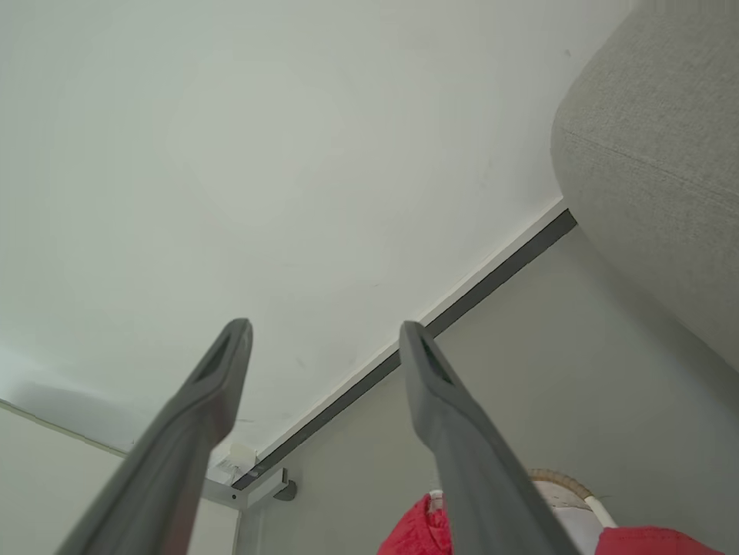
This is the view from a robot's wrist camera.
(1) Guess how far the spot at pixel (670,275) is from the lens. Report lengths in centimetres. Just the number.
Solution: 30.1
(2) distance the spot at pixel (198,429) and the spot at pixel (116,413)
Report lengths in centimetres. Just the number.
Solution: 112.5
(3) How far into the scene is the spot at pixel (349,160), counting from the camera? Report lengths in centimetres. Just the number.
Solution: 64.2
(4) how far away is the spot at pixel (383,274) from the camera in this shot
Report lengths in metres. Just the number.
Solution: 0.763
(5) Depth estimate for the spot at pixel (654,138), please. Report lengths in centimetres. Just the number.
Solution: 28.0
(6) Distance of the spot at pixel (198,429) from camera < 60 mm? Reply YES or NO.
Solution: NO
